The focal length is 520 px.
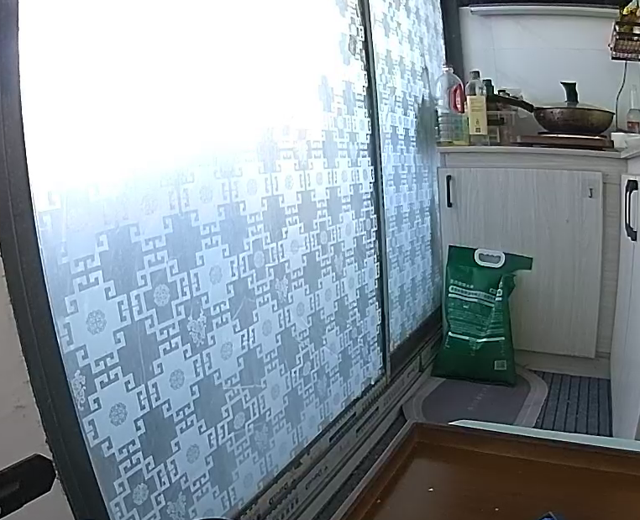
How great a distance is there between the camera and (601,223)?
1.397 metres

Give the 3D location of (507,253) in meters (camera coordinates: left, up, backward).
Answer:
(-0.589, 0.038, -1.562)

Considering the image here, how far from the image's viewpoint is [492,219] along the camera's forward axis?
61.93 inches

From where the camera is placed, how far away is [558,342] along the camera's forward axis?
5.010 ft

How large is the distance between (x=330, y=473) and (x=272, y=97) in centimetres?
75.6

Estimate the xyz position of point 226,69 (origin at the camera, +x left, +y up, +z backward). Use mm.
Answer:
(140, 299, -750)

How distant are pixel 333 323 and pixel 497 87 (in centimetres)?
135.3

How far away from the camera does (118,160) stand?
0.577 m

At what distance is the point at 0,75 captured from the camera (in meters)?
0.408

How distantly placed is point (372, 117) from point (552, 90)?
1.008m

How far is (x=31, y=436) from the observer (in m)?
0.419

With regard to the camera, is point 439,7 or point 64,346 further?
point 439,7

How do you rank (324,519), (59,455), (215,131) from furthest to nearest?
(324,519), (215,131), (59,455)

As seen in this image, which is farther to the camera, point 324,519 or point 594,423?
point 594,423

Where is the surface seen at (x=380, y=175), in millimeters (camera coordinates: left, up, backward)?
(-145, 210, -1259)

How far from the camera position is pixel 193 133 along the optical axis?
0.692m

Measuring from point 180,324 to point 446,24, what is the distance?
1794 millimetres

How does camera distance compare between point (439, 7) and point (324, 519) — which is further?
point (439, 7)

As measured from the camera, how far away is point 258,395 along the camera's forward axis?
833 mm

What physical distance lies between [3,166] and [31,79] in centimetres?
11.0

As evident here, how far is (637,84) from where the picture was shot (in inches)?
63.44

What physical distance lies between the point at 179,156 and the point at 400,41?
1065 millimetres

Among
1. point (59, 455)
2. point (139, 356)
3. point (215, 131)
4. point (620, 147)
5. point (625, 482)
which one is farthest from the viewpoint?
point (620, 147)
